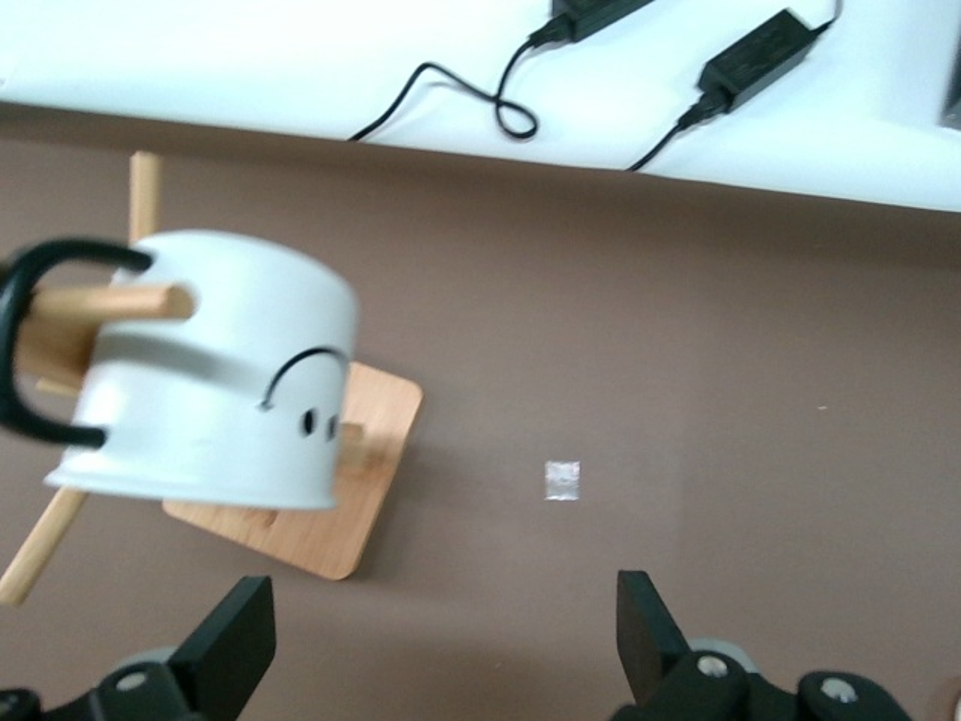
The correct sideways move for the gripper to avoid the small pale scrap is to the left.
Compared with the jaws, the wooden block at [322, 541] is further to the left in the image.
